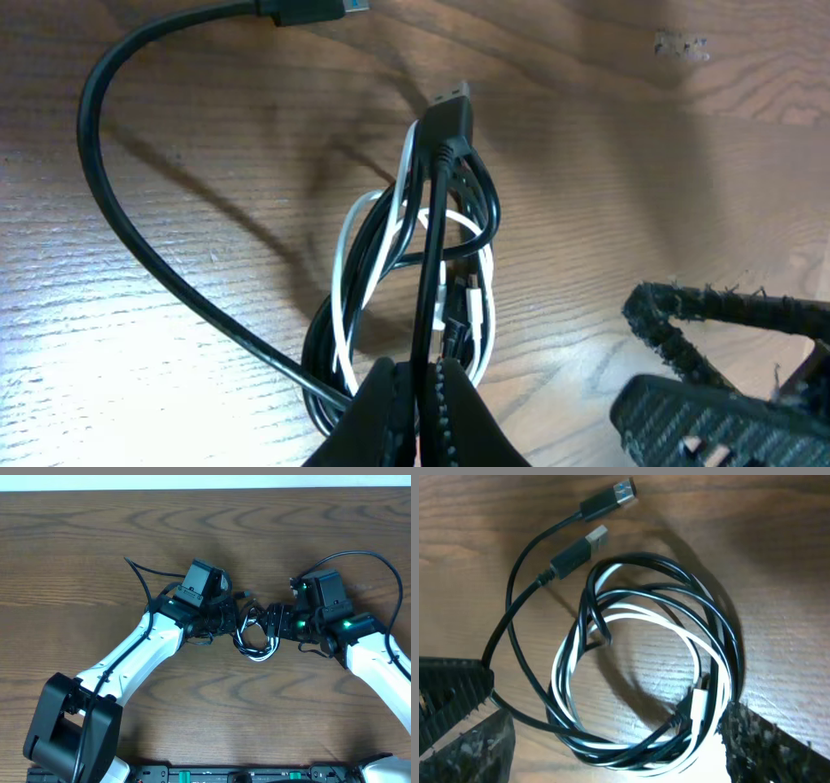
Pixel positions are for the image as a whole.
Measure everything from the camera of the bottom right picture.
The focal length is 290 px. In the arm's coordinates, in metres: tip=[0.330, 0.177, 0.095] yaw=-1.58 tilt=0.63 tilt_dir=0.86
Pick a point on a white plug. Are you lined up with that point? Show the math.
White plug: at (698, 706)
Where the gripper would land, going straight down: (690, 682)
Error right in the image ≈ 0.010 m
Error up in the image ≈ -0.010 m
Image right, in the arm's axes = (cos(yaw), sin(yaw)) = (cos(-1.58), sin(-1.58)) = (-0.009, -1.000)
Image up, in the arm's axes = (-sin(yaw), cos(yaw)) = (1.000, -0.009)
Move = error right · image right + error up · image up = 0.010 · (-0.009, -1.000) + (-0.010) · (1.000, -0.009) = (-0.010, -0.010) m
Target = tip + move = (0.330, 0.177) + (-0.010, -0.010) = (0.320, 0.167) m
Distance to move = √((-0.010)² + (-0.010)²) = 0.014 m
Lined up (within 0.02 m)? 0.014 < 0.02, so yes
